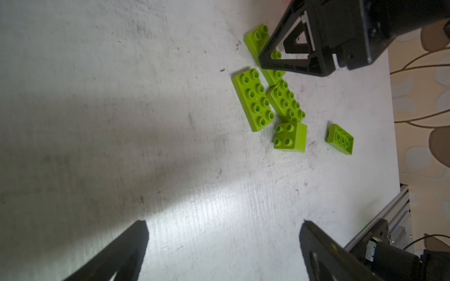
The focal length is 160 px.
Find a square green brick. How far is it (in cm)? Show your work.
Position in the image: (289, 138)
Endpoints: (288, 151), (291, 122)
Size in pixels = sqrt((291 - 288)^2 + (151 - 122)^2) = 29 px
Physical size: about 3.2 cm
Distance = focal length * physical size / size in pixels = 160 * 3.2 / 29 = 17.7 cm
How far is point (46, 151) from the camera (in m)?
0.104
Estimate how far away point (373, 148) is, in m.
0.357
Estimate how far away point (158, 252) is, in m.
0.135
